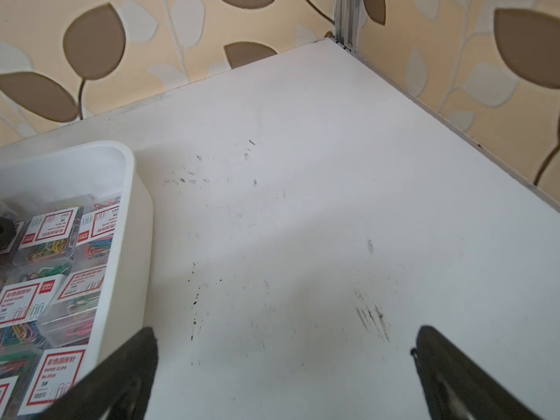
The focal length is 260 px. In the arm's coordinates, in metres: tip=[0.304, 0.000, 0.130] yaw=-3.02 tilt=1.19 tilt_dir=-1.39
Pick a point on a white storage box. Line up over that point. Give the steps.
White storage box: pixel (92, 168)
Where the gripper would land: (307, 391)
Gap right in the image ≈ -0.220 m
Gap up in the image ≈ 0.181 m
Image right, in the arm's axes = (cos(yaw), sin(yaw)) = (cos(-3.02), sin(-3.02)) = (-0.993, -0.121)
Image up, in the arm's axes = (-sin(yaw), cos(yaw)) = (0.121, -0.993)
Move = gap right × image right + gap up × image up = -0.220 × (-0.993, -0.121) + 0.181 × (0.121, -0.993) = (0.240, -0.153) m
New position = tip + move = (0.304, 0.000) + (0.240, -0.153) = (0.544, -0.153) m
Length of the move = √(0.240² + (-0.153)²) = 0.285 m
Lined up already (within 0.02 m)? 0.285 ≥ 0.02, so no
